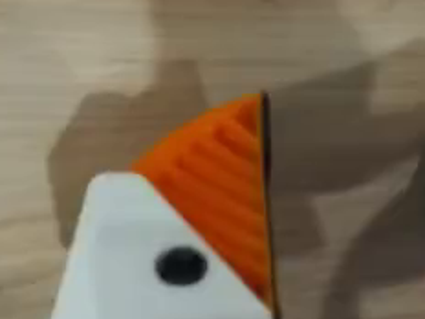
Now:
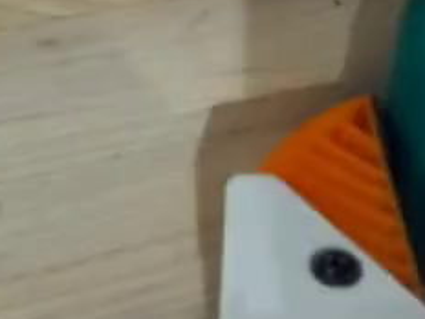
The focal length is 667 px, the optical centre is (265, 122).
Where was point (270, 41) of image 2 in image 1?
out of view
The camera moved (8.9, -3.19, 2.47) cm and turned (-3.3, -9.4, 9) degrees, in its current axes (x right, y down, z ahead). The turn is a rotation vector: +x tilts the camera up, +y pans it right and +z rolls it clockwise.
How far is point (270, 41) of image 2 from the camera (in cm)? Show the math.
Same point in image 1: out of view, so can't triangulate
Depth ≈ 19.4 cm
